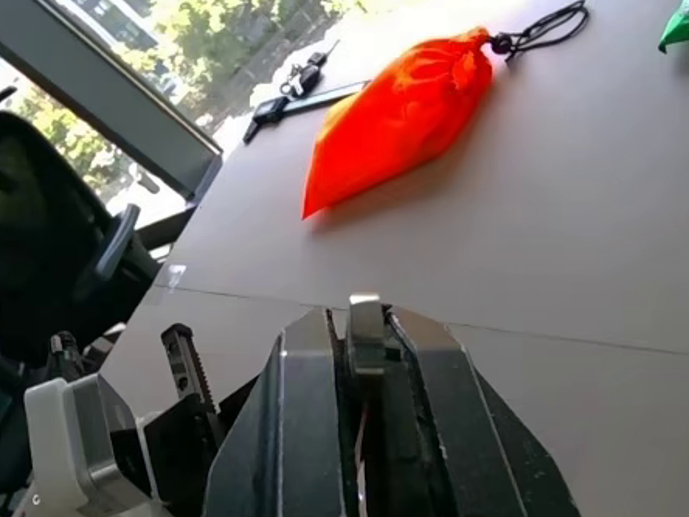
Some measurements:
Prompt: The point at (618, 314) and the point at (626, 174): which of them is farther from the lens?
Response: The point at (626, 174).

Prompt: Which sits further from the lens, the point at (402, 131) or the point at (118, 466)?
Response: The point at (402, 131).

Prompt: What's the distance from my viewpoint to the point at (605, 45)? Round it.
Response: Approximately 0.46 metres.

